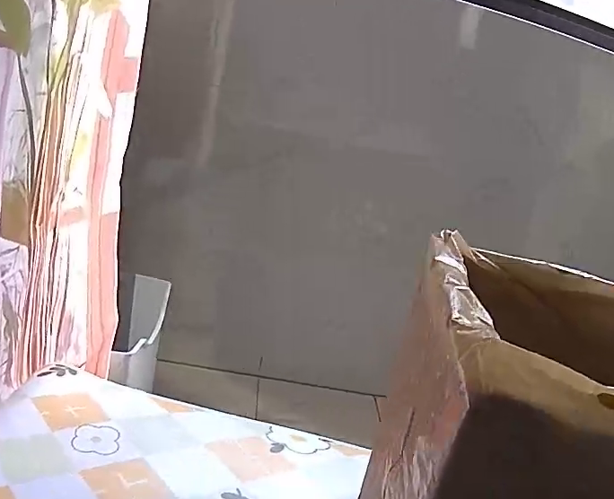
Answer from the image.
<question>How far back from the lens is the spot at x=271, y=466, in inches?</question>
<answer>About 19.9 in from the camera.</answer>
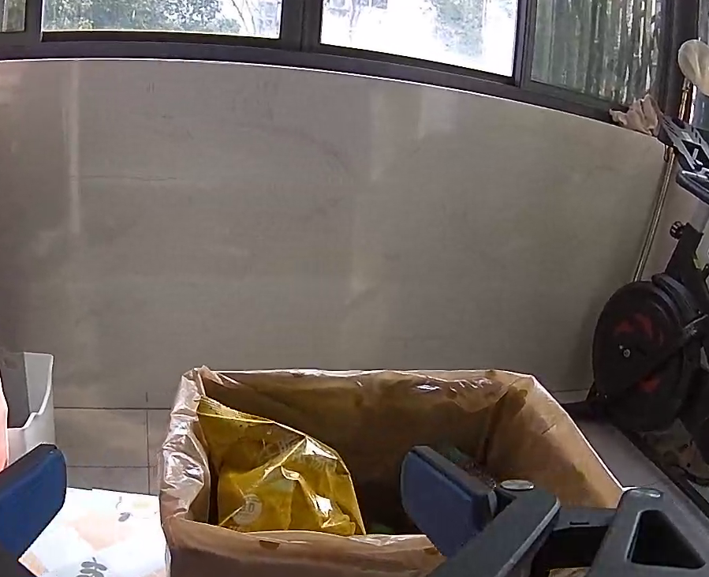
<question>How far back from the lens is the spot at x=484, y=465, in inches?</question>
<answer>About 20.2 in from the camera.</answer>
